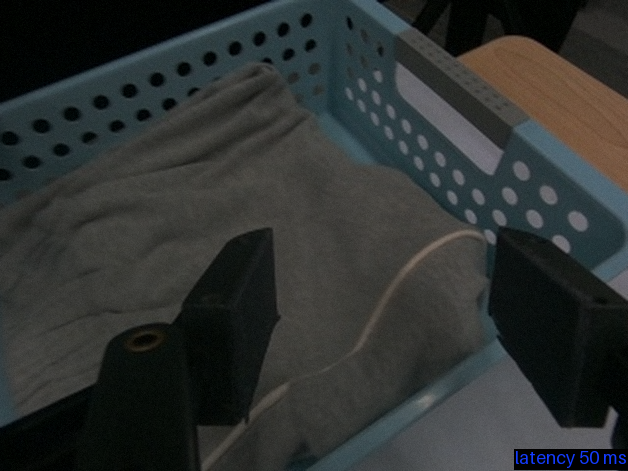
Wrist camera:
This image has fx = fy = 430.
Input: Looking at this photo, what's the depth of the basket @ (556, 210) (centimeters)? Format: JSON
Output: {"result_cm": 15.9}
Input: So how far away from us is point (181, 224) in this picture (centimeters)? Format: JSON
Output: {"result_cm": 20.9}
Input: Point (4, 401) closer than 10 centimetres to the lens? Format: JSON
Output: {"result": false}
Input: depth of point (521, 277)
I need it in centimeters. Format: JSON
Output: {"result_cm": 8.7}
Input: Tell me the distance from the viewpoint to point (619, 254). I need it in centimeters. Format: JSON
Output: {"result_cm": 12.8}
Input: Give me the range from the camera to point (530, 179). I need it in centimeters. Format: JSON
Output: {"result_cm": 16.5}
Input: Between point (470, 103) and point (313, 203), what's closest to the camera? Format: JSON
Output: {"result": "point (470, 103)"}
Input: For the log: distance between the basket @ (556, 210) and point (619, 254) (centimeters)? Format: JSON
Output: {"result_cm": 3.5}
